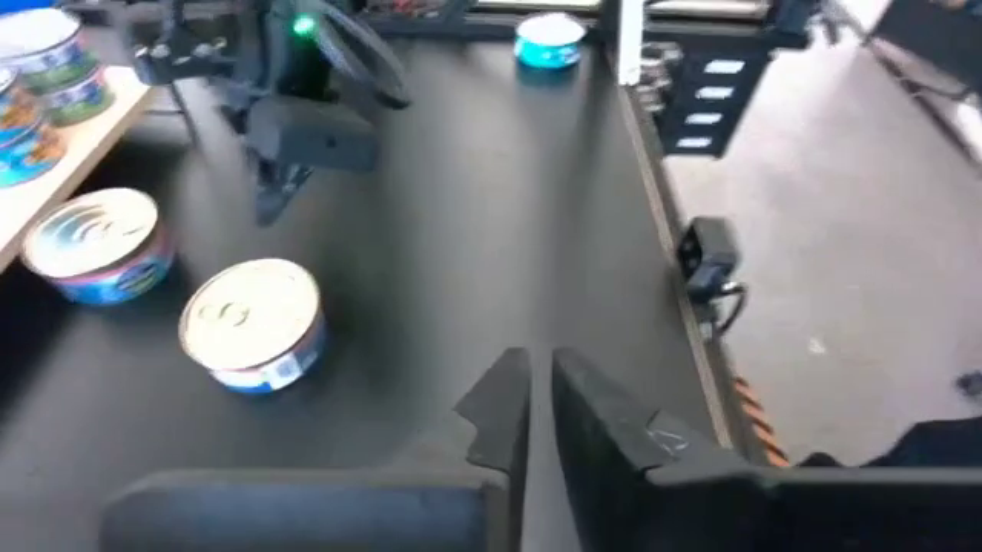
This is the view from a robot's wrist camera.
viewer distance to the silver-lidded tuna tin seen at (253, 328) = 12 in.
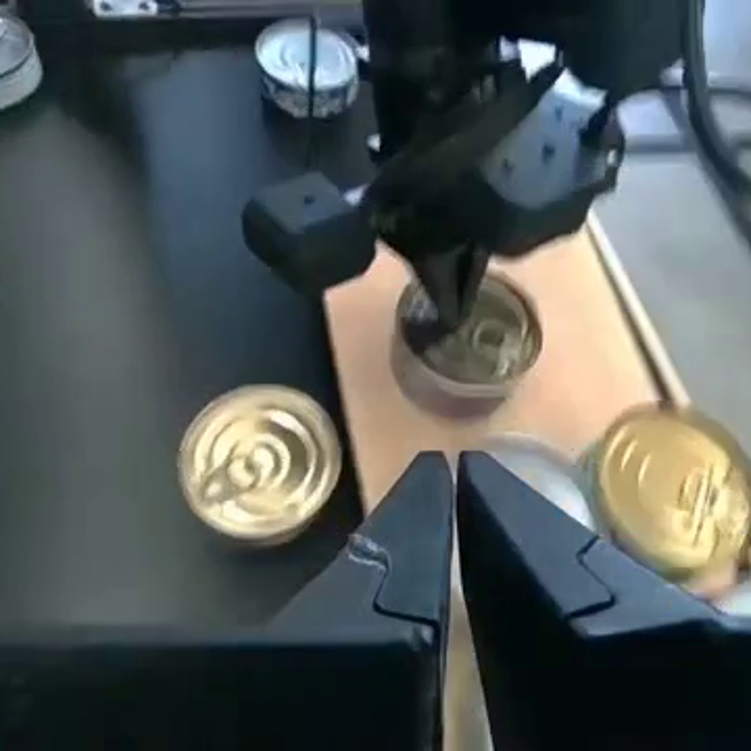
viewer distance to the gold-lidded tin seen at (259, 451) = 15 in.
